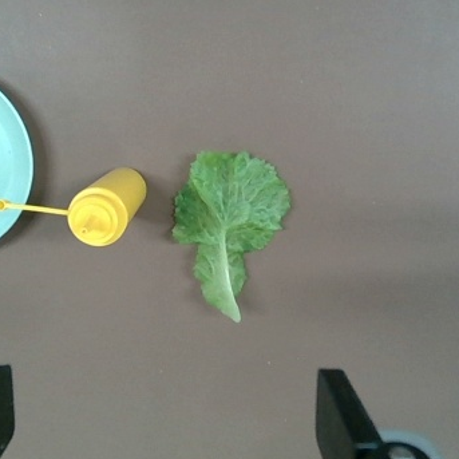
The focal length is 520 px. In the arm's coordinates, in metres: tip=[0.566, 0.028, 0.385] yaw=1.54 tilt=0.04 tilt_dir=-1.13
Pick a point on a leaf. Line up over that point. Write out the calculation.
Leaf: pixel (230, 210)
Spot straight below the gripper: (203, 202)
Gap right in the picture ≈ 0.028 m
Gap up in the picture ≈ -0.008 m
Picture right, in the arm's axes = (cos(yaw), sin(yaw)) = (cos(1.54), sin(1.54)) = (0.031, 1.000)
Picture up, in the arm's axes = (-sin(yaw), cos(yaw)) = (-1.000, 0.031)
Move = gap right × picture right + gap up × picture up = 0.028 × (0.031, 1.000) + (-0.008) × (-1.000, 0.031) = (0.009, 0.028) m
Goal = tip + move = (0.566, 0.028) + (0.009, 0.028) = (0.575, 0.056) m
Length of the move = √(0.009² + 0.028²) = 0.029 m
Lined up before the move (within 0.02 m)? 0.029 ≥ 0.02, so no
